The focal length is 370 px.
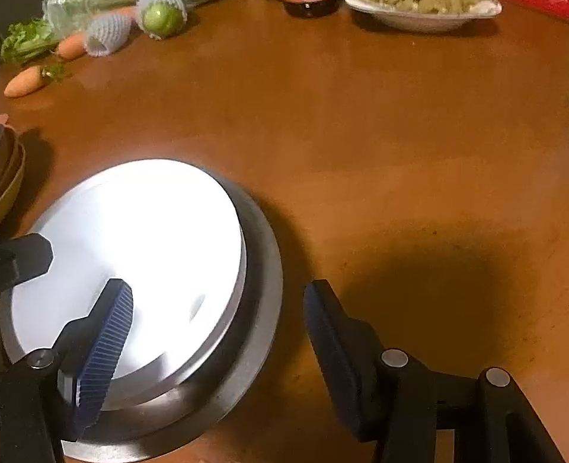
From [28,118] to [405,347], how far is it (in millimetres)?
426

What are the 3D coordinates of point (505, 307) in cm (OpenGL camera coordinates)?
(11.0, -3.9, -15.4)

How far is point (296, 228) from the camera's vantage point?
0.20m

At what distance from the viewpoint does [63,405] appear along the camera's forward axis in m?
0.07

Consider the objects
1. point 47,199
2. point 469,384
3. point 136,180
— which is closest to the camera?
point 469,384

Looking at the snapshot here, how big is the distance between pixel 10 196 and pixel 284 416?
0.802 feet

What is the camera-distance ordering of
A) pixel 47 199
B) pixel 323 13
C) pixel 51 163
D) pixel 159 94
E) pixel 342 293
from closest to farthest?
1. pixel 342 293
2. pixel 47 199
3. pixel 51 163
4. pixel 159 94
5. pixel 323 13

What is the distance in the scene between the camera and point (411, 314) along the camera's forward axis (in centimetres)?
16.2

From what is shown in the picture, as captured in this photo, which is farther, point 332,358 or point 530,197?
point 530,197

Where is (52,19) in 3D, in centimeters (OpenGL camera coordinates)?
(-32.2, 29.9, -37.8)

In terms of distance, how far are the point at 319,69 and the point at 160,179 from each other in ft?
0.64

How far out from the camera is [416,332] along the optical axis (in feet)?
0.52

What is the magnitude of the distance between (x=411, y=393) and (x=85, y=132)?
32.2 cm

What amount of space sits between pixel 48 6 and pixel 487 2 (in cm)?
55.8

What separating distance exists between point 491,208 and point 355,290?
93 millimetres

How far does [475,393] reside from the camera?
0.242 ft

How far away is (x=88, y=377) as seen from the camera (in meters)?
0.07

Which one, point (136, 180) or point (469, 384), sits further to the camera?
point (136, 180)

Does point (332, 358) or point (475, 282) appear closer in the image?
point (332, 358)

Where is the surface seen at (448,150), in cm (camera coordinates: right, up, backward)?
(10.6, 4.8, -21.3)

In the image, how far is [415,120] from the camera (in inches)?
9.12

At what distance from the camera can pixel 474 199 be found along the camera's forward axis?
19.0 centimetres

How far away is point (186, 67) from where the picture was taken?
0.32m
